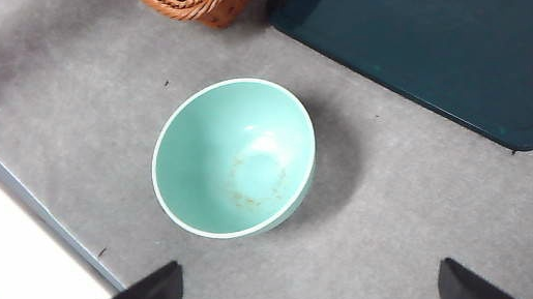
<question>Is it true that advancing the gripper 50 centimetres would make its fingertips undershoot the teal-green bowl at (234, 156)? (Y/N)</question>
<answer>N.</answer>
<question>is the dark tray at (484, 27) on the right or left of the robot hand in this shot?</question>
<answer>right</answer>
<question>Which direction, right or left, gets the dark tray at (484, 27) over to the teal-green bowl at (234, 156)?</question>
<answer>left</answer>
<question>Up or down in the image: which way must the teal-green bowl at (234, 156) move to reach the dark tray at (484, 27)?</question>
<answer>up</answer>
